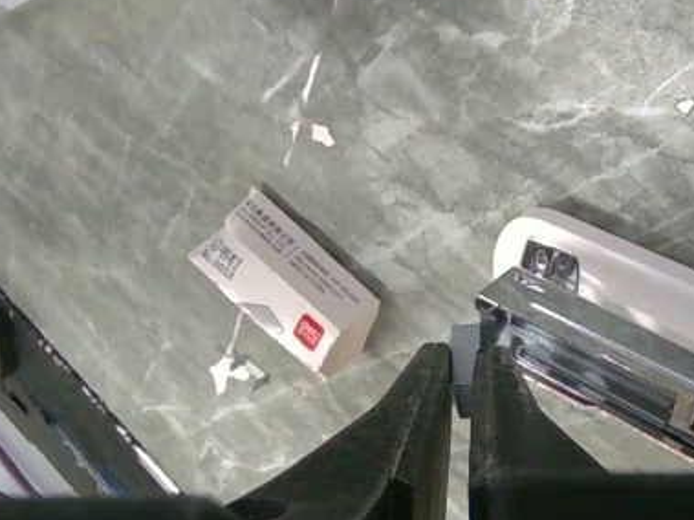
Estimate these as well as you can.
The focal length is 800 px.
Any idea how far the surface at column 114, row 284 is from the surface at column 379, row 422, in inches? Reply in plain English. Going straight from the surface at column 114, row 284 to the surface at column 379, row 422 covers 10.8 inches.
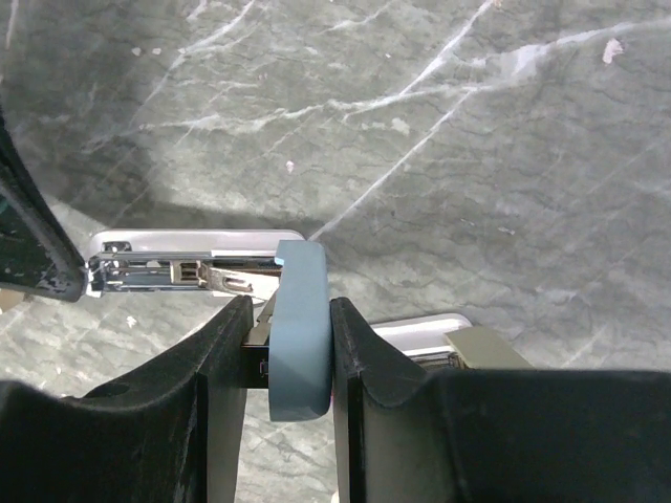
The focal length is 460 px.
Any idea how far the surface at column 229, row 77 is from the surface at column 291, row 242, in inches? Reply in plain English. Going straight from the surface at column 229, row 77 to the surface at column 291, row 242 covers 3.5 inches.
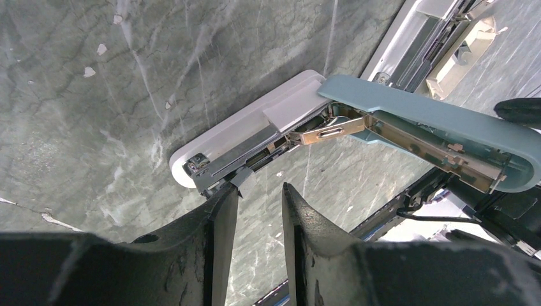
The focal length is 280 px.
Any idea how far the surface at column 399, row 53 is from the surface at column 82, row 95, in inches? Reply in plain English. Going straight from the surface at column 399, row 53 to the surface at column 82, row 95 covers 7.1 inches.
